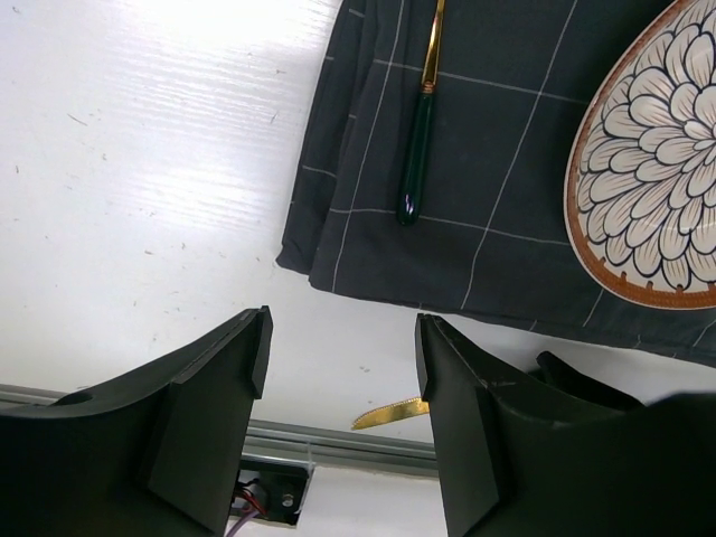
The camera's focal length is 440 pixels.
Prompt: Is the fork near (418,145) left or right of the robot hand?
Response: Confirmed: right.

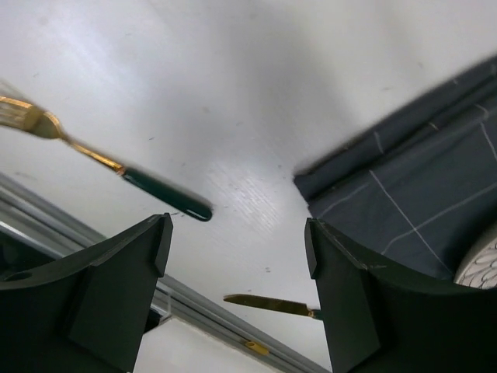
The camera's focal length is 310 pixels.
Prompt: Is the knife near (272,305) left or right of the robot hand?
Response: Confirmed: right.

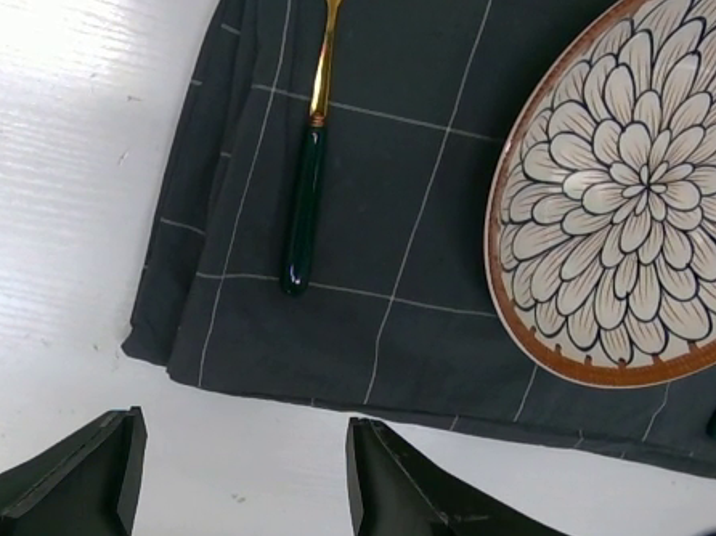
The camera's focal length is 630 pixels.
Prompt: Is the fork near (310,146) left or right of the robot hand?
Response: Confirmed: right.

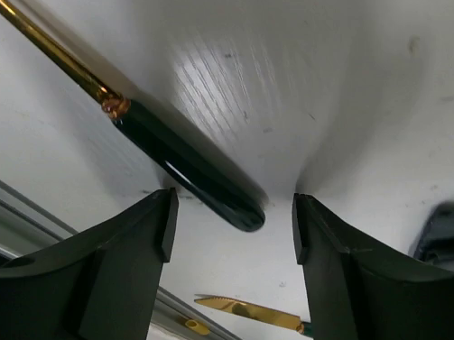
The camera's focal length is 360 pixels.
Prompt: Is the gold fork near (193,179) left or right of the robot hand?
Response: Confirmed: left.

